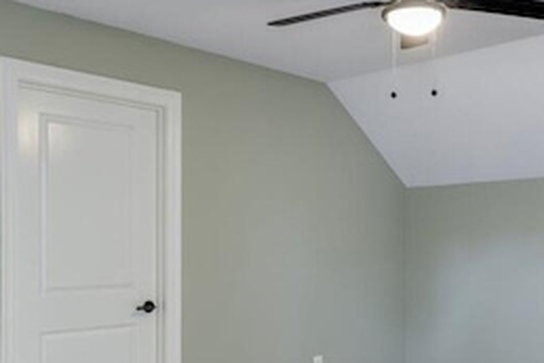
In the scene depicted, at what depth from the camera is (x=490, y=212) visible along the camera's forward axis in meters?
4.68

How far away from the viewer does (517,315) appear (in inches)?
175

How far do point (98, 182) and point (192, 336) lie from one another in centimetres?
100

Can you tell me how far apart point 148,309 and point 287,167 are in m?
1.32

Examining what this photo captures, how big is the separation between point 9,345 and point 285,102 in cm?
223

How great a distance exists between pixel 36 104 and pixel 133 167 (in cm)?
57

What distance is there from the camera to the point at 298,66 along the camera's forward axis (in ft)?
14.0

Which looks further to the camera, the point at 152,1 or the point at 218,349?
the point at 218,349

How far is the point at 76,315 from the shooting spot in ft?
11.2

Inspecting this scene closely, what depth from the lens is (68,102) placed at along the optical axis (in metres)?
3.49

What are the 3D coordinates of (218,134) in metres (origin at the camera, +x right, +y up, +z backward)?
(-0.30, 0.26, -4.02)

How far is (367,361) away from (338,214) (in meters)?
1.13

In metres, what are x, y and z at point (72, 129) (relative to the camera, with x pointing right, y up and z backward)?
(-0.98, 0.23, -3.49)

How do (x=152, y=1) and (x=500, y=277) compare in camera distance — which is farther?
(x=500, y=277)

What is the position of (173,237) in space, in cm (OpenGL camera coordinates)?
(-53, -33, -374)

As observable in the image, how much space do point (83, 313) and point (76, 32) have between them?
1388 mm

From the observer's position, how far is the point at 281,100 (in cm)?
439

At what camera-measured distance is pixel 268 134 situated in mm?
4294

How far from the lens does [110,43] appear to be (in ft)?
11.9

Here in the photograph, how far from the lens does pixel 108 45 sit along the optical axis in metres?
3.62
